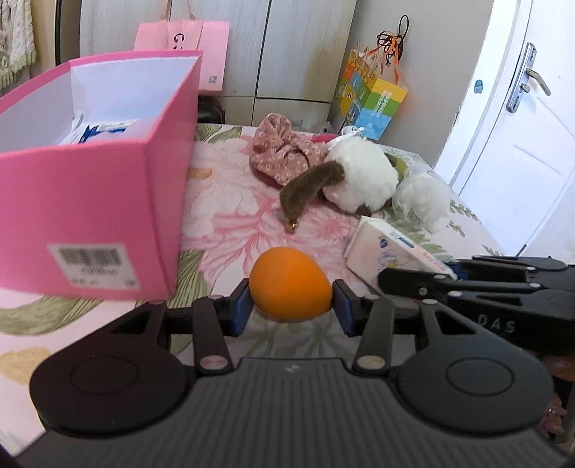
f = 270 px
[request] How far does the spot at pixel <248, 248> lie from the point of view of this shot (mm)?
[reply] 203
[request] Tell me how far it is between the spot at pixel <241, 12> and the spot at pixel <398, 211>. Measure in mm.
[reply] 904
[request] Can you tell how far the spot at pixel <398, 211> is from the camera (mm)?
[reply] 253
